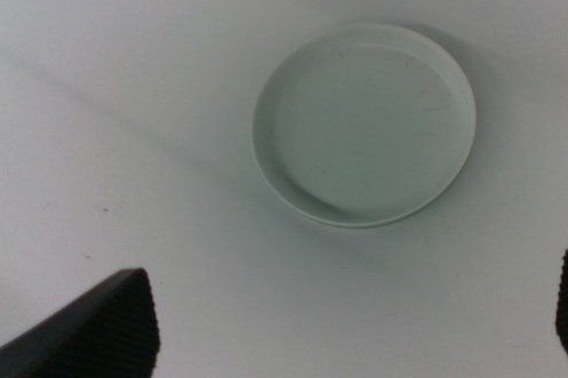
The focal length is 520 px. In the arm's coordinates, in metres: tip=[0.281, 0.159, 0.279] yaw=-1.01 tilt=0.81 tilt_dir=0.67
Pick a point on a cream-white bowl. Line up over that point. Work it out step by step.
Cream-white bowl: at (362, 121)
Going straight down, the gripper lands: below the picture
Error right in the picture: about -0.017 m
Error up in the picture: about 0.213 m
Picture right, in the arm's axes = (cos(yaw), sin(yaw)) = (cos(-1.01), sin(-1.01)) = (0.532, -0.847)
Picture up, in the arm's axes = (-sin(yaw), cos(yaw)) = (0.847, 0.532)
Move = error right * picture right + error up * picture up = -0.017 * (0.532, -0.847) + 0.213 * (0.847, 0.532) = (0.171, 0.128) m
New position = tip + move = (0.281, 0.159) + (0.171, 0.128) = (0.452, 0.287) m
Length of the move = sqrt(0.171^2 + 0.128^2) = 0.214 m
Lined up to begin with (within 0.02 m)? 0.214 >= 0.02, so no
